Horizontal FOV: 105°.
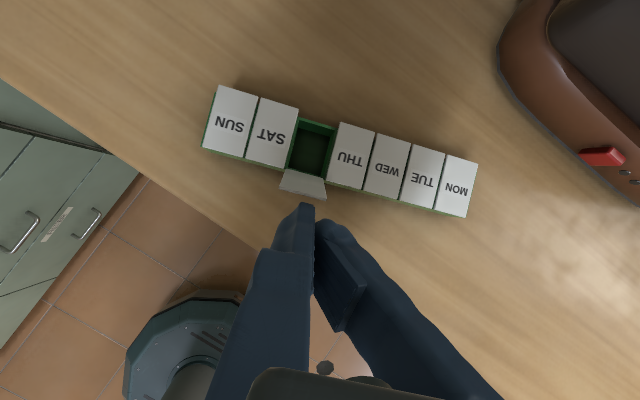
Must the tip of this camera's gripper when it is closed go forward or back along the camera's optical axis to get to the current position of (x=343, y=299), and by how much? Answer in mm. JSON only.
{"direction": "back", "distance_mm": 48}

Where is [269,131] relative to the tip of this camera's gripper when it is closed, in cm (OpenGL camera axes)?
(-2.9, 6.6, -2.5)

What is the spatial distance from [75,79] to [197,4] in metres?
0.106

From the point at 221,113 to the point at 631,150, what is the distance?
31.8 cm

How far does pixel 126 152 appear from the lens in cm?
18.5

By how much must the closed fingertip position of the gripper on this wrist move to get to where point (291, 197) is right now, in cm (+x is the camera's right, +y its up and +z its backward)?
(-1.7, 1.9, -5.2)

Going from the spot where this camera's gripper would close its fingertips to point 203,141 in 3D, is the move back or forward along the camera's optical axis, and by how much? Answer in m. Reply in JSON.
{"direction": "forward", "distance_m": 0.020}

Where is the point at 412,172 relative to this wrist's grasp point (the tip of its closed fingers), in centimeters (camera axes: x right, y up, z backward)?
(7.8, 3.8, -4.0)

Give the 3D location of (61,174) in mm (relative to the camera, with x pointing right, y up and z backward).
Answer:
(-631, 62, -600)

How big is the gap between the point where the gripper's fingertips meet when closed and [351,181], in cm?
5.5

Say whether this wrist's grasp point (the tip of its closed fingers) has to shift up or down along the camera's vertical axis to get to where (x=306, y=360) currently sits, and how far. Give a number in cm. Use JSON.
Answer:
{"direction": "down", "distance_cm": 2.0}

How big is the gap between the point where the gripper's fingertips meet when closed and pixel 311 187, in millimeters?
25

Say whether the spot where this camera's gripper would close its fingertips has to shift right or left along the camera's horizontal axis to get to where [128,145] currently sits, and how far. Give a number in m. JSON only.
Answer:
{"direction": "left", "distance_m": 0.138}

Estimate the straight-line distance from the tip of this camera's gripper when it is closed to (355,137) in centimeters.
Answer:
8.0

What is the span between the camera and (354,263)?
0.105m

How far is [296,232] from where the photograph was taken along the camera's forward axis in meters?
0.110

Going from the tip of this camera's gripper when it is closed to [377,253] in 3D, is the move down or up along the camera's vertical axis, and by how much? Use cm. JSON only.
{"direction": "down", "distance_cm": 2.9}

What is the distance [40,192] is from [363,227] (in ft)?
2.597

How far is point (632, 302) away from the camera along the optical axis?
24.8cm

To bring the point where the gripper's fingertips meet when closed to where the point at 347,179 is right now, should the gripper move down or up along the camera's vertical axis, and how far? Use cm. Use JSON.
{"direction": "up", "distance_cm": 3.3}
